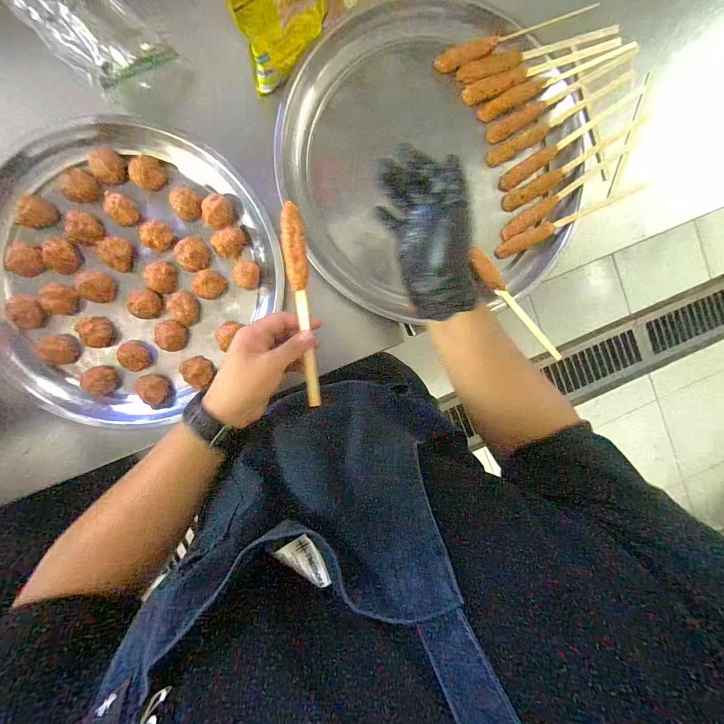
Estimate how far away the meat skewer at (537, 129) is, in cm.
51.6
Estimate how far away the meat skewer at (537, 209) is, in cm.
52.4
